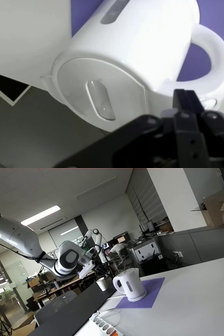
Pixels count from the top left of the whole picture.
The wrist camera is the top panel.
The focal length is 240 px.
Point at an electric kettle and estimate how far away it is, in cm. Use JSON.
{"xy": [141, 39], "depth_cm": 22.4}
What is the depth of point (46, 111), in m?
1.52
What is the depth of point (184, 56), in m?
0.30
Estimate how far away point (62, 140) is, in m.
1.60
